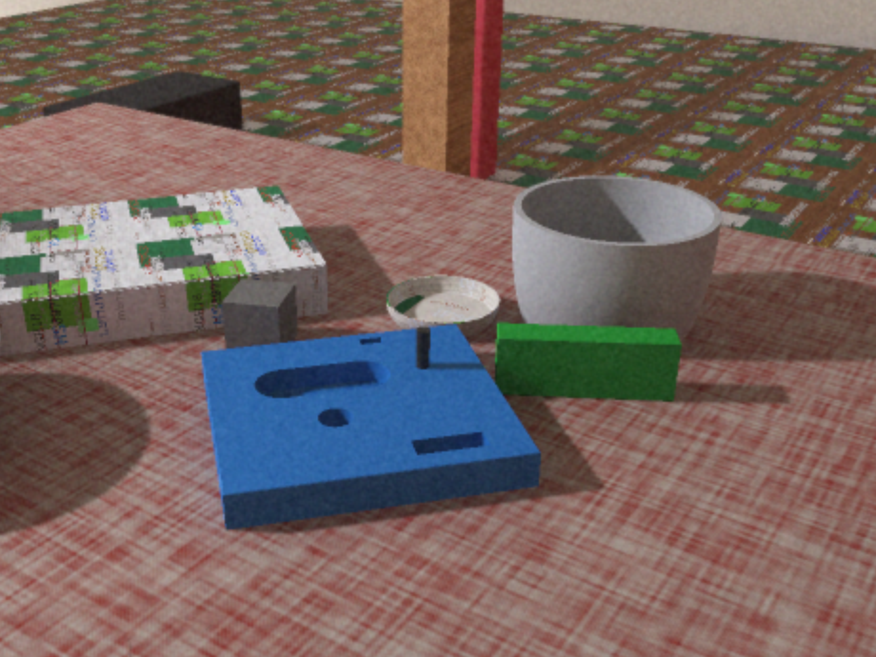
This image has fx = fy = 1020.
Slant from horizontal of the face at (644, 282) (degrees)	88°
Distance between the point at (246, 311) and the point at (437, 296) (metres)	0.14 meters
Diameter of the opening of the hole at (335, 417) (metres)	0.02 meters
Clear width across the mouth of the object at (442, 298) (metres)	0.07 meters
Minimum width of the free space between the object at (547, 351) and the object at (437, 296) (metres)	0.05 meters
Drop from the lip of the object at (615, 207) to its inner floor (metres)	0.07 meters
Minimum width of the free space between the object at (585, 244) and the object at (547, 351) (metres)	0.03 meters
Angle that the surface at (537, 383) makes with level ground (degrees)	90°
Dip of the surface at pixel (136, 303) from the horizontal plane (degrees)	90°
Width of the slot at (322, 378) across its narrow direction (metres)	0.03 meters
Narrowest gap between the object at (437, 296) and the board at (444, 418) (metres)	0.01 meters
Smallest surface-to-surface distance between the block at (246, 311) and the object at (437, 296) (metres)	0.06 meters
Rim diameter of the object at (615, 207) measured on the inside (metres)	0.11 meters
